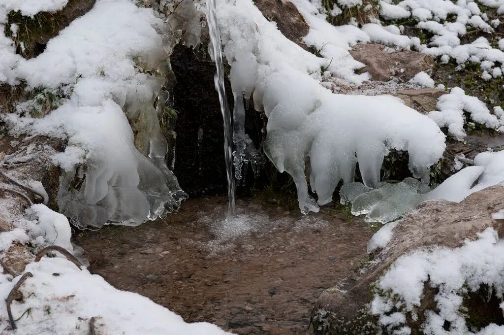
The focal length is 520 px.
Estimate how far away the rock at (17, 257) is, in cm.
197.9
